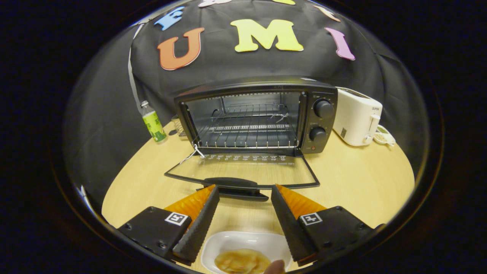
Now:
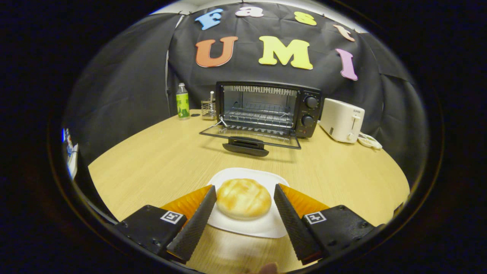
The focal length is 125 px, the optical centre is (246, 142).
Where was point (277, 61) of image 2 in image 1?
[258, 46]
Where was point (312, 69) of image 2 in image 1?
[302, 51]
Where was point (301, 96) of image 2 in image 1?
[309, 101]
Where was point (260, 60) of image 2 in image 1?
[237, 47]
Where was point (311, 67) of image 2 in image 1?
[301, 48]
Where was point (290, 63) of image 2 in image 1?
[274, 46]
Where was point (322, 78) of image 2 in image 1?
[316, 59]
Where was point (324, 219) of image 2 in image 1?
on the gripper
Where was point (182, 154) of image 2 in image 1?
hidden
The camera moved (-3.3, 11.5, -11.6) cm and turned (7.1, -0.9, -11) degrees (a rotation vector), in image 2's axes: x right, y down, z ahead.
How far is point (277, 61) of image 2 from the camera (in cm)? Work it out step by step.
Match in image 1: (258, 46)
Lens distortion: too large to triangulate
Depth ≈ 59.7 cm
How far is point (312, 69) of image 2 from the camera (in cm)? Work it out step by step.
Match in image 1: (302, 51)
Lens distortion: too large to triangulate
Depth ≈ 57.2 cm
